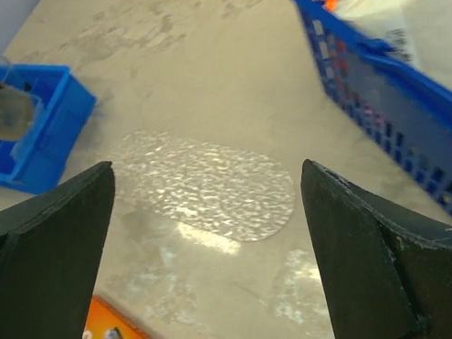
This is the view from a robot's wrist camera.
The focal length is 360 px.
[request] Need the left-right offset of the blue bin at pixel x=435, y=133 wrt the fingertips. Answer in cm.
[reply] right 17.9 centimetres
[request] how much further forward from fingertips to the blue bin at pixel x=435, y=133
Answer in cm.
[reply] 9.3 centimetres
